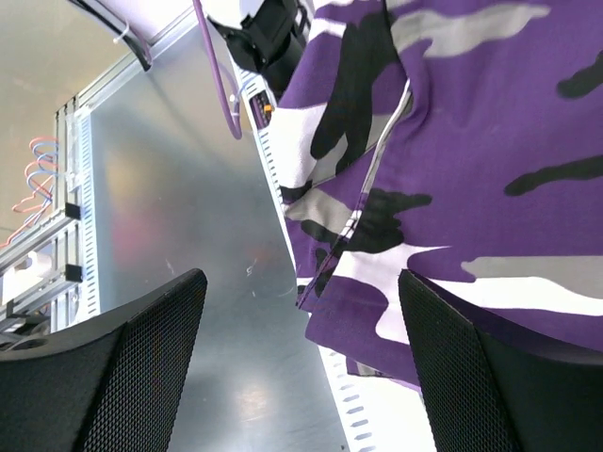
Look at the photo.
The camera sees the cloth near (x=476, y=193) at a depth of 215 mm.
To be in line with the cloth, the fingertips should slide 101 mm right.
